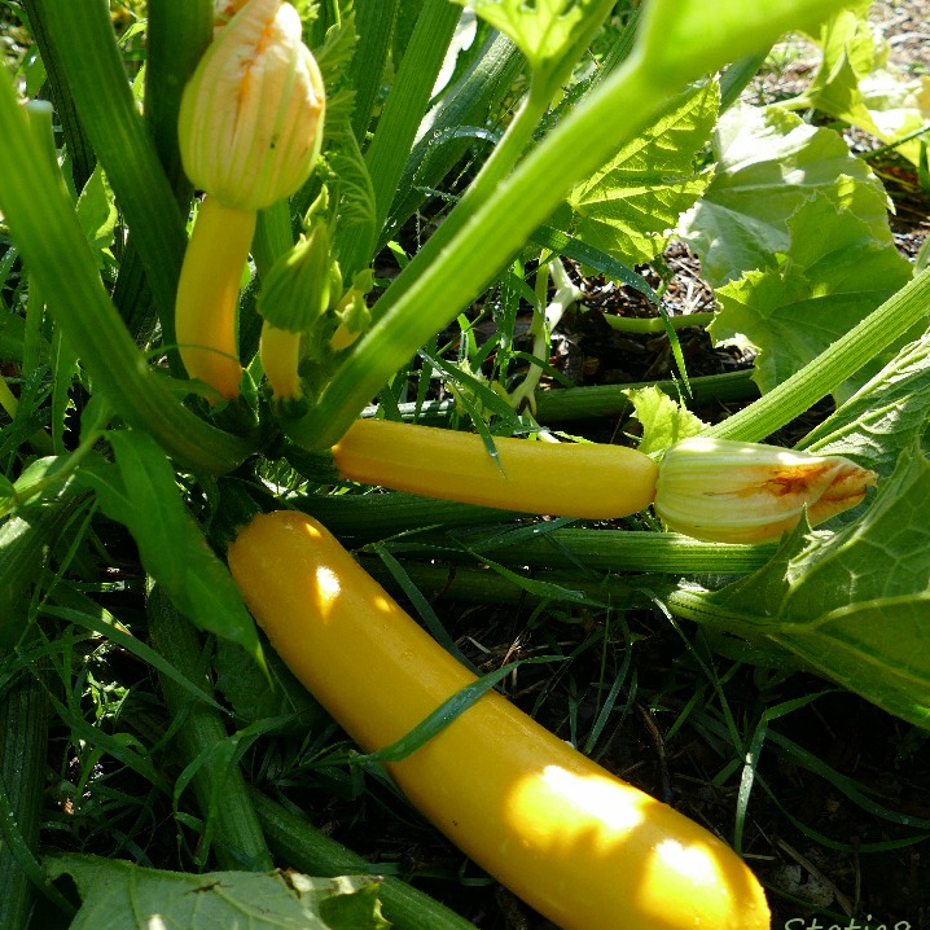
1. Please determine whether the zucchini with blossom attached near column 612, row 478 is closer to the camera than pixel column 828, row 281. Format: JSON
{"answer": true}
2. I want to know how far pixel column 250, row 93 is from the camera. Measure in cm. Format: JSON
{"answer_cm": 45.2}
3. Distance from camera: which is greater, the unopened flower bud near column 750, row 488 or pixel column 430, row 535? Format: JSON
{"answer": "pixel column 430, row 535"}
